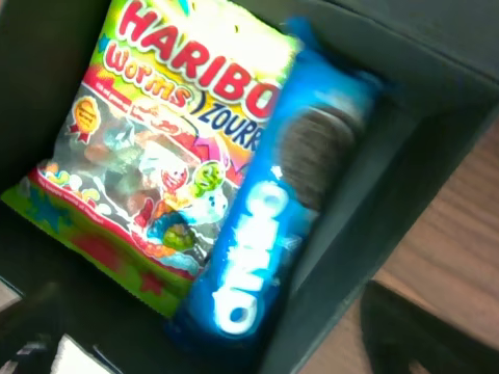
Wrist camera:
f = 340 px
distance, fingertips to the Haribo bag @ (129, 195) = 0.119 meters.
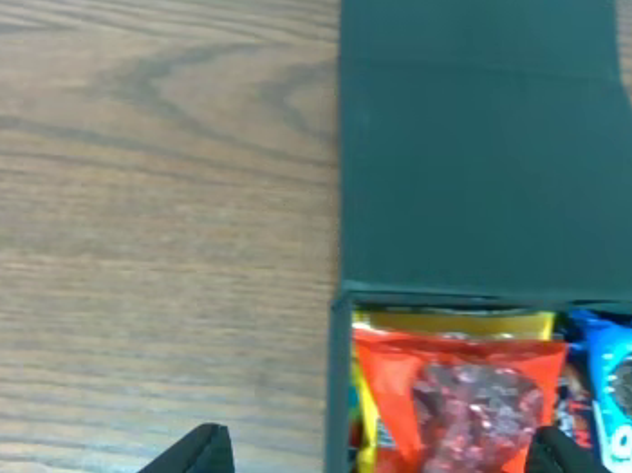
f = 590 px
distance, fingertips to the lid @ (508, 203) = 0.251 meters.
